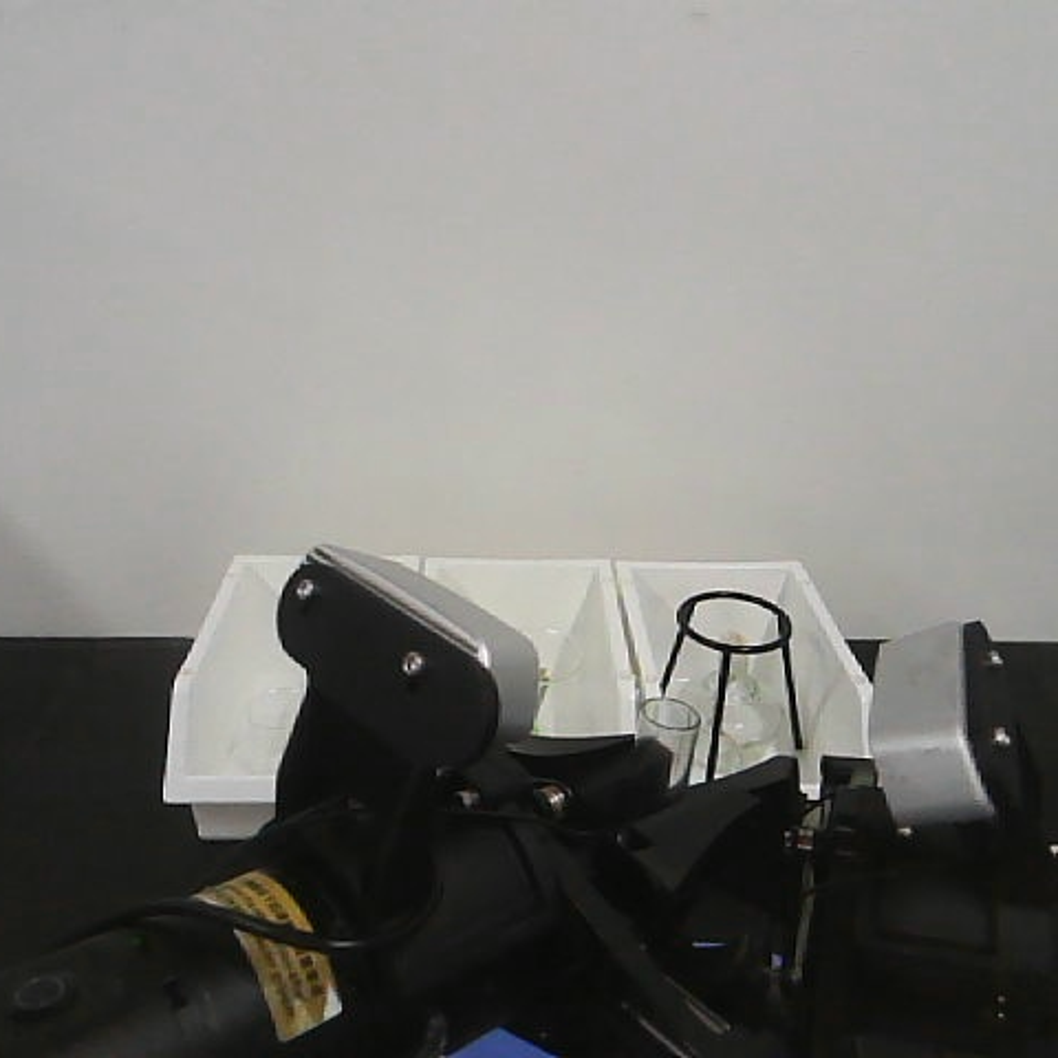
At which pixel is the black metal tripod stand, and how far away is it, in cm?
(684, 624), 89.9 cm
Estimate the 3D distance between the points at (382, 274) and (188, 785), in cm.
41.6
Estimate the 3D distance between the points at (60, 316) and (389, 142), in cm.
30.5
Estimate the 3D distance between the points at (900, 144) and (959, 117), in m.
0.046
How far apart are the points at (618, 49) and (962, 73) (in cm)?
25.6
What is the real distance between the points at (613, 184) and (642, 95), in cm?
6.6
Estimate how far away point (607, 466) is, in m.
0.928
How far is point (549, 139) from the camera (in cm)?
81.9
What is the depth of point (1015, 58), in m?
0.796
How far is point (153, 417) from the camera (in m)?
0.911
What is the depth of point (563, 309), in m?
0.876
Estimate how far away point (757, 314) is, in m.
0.874
